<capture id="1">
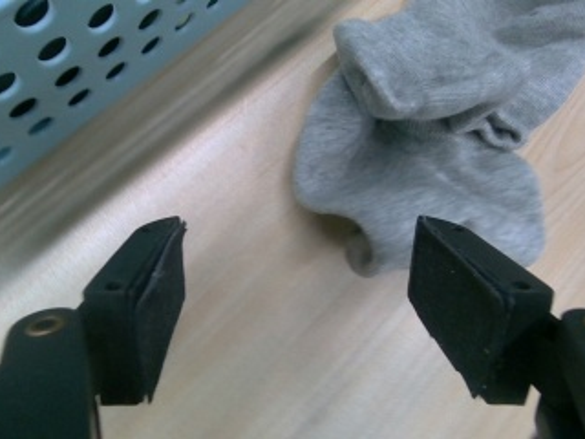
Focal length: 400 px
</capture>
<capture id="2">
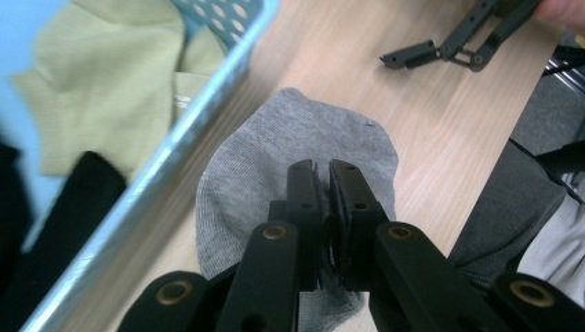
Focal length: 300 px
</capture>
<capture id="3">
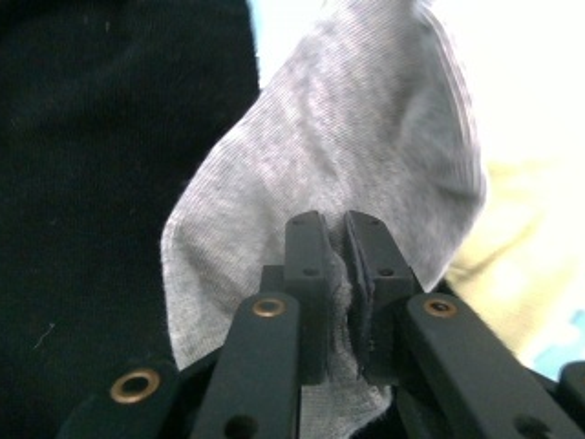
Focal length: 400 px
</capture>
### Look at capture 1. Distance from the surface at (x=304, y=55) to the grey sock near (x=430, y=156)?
approx. 0.069m

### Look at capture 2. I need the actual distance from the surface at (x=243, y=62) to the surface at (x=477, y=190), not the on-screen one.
approx. 0.227m

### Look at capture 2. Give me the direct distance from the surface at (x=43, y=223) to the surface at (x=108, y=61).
approx. 0.105m

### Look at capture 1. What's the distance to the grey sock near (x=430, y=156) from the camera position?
approx. 0.164m

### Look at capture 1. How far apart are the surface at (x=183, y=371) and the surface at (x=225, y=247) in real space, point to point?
approx. 0.049m

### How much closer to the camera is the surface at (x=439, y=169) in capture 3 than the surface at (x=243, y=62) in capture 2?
0.079m

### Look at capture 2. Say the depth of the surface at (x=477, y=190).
approx. 0.263m

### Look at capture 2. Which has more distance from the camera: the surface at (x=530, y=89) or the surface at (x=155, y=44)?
the surface at (x=530, y=89)

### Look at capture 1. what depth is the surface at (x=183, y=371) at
approx. 0.144m

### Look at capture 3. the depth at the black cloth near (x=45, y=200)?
approx. 0.103m

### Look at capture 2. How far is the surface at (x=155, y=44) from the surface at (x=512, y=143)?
approx. 0.421m

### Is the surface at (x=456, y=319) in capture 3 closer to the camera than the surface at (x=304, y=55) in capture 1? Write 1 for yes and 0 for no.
1

